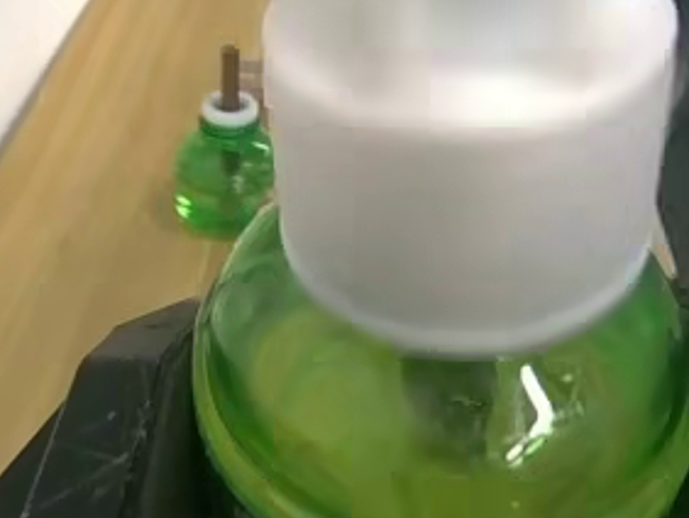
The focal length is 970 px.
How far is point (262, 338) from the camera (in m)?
0.07
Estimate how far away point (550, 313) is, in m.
0.06
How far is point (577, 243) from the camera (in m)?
0.06
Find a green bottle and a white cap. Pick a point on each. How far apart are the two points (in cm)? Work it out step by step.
Green bottle: at (445, 397), depth ≈ 6.6 cm
White cap: at (475, 25), depth ≈ 5.5 cm
Difference in the image plane ≈ 2.3 cm
Depth difference = 6.6 − 5.5 = 1.1 cm
Straight-line distance = √(difference in the image plane² + depth difference²) = √(2.3² + 1.1²) = 2.5 cm
